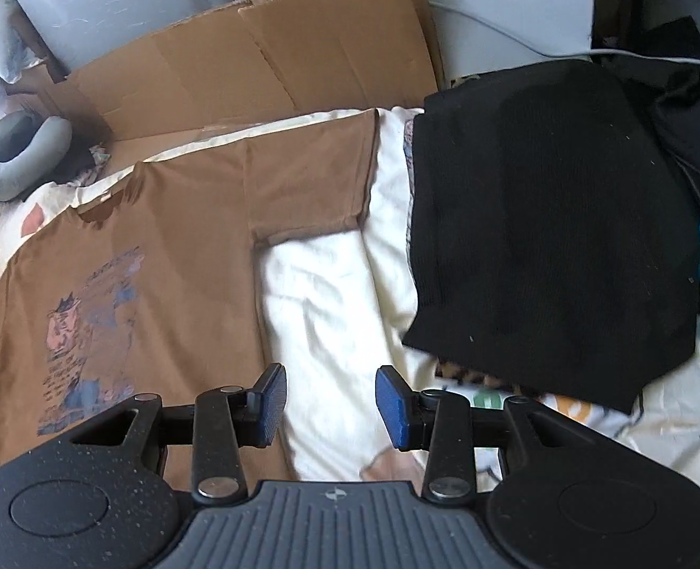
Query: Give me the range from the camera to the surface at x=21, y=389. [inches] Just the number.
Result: 17.2
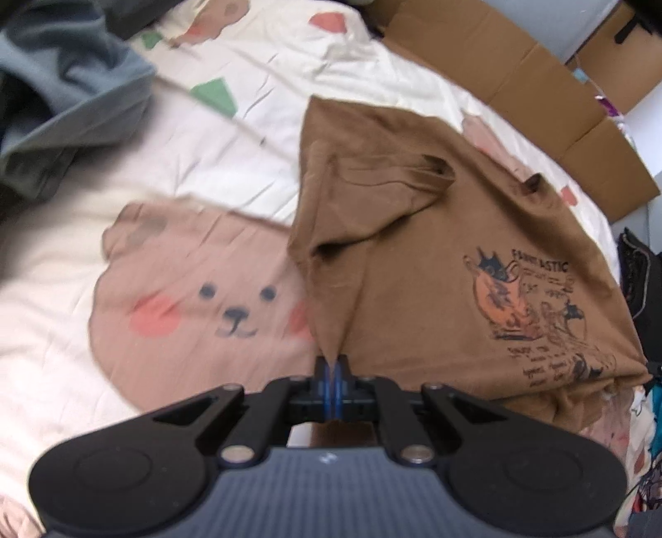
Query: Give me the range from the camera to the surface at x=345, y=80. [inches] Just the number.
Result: 13.0
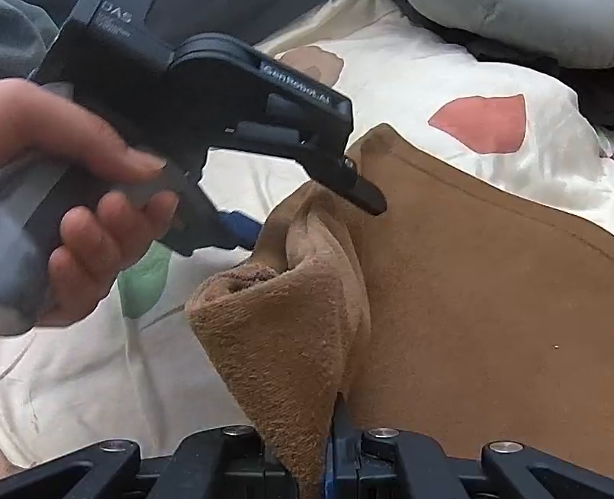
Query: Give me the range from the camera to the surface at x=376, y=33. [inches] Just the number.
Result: 19.3
